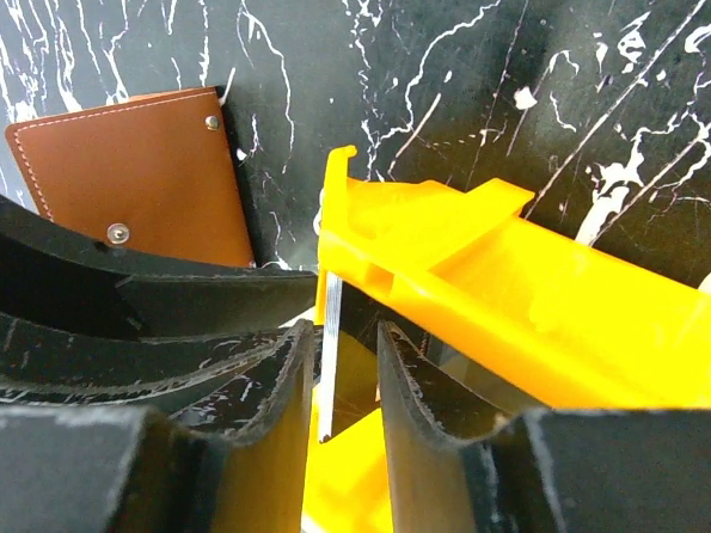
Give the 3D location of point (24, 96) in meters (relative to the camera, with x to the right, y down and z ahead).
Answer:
(-0.243, -0.125, 0.339)

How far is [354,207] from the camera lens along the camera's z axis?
130mm

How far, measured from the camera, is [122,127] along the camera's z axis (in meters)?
0.20

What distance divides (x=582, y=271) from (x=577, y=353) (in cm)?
3.9

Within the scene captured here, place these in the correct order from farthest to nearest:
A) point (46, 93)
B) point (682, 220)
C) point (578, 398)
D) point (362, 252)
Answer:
1. point (46, 93)
2. point (682, 220)
3. point (362, 252)
4. point (578, 398)

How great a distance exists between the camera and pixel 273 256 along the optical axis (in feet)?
0.80

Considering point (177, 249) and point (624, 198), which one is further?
point (177, 249)

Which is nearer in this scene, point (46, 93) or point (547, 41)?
point (547, 41)

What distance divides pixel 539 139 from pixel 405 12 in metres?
0.06

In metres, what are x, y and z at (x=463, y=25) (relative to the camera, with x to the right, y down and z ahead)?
(0.034, -0.075, 0.146)

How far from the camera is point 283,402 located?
0.09 metres

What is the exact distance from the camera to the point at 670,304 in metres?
0.11

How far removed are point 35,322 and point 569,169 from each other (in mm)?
169

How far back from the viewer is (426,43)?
0.509 ft

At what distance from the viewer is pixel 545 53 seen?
0.14 metres

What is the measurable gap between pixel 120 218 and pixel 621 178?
0.19 meters

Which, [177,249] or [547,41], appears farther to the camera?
[177,249]

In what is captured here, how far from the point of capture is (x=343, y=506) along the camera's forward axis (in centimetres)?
16.1

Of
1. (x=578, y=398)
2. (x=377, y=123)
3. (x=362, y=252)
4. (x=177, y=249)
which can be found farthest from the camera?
(x=177, y=249)

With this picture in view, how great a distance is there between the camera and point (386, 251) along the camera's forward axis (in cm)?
10.6

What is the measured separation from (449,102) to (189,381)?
0.393 feet

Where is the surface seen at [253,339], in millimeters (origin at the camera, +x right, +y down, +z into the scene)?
(-31, 22, 143)

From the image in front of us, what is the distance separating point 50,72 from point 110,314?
24.3 cm
